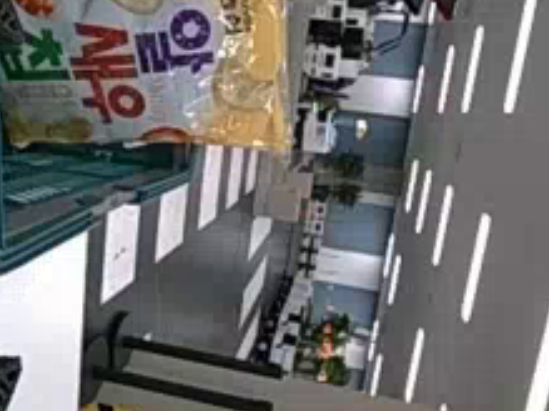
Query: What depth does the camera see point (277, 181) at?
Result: 724.9 centimetres.
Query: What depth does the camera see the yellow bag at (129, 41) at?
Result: 36.3 centimetres.
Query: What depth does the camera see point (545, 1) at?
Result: 546.9 centimetres.
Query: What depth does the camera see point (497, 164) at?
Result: 623.9 centimetres.
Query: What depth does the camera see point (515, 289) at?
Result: 505.4 centimetres.
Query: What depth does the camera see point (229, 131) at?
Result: 42.2 centimetres.
